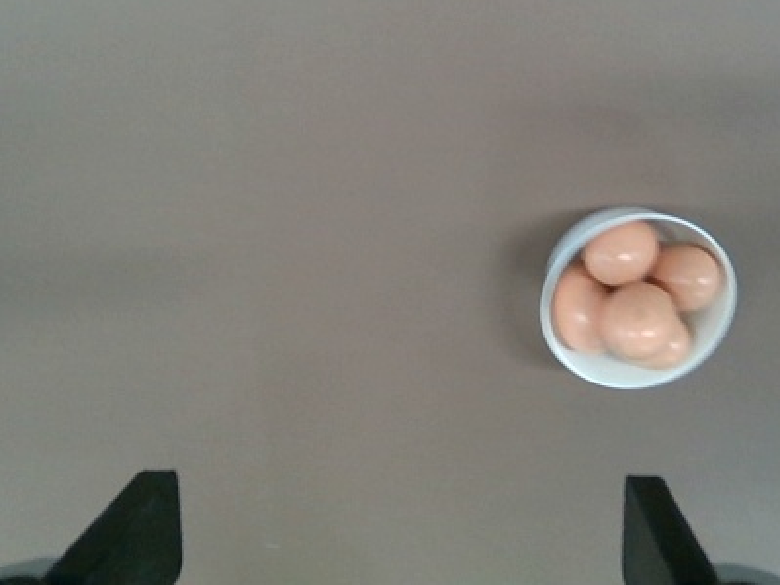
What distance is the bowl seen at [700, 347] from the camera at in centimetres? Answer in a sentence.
As far as I can tell, the bowl seen at [700, 347] is 46.9 cm from the camera.
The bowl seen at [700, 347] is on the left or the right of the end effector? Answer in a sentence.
From the hand's current position, the bowl seen at [700, 347] is to the right.
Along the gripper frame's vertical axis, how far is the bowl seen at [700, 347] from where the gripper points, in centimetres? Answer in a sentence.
In the gripper's frame, the vertical correction needed to align with the bowl seen at [700, 347] is 5.7 cm down.
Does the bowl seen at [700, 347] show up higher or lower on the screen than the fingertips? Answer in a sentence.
In the 2D image, the bowl seen at [700, 347] appears higher than the fingertips.
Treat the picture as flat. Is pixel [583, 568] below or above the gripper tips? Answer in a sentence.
In the picture, pixel [583, 568] is below the gripper tips.
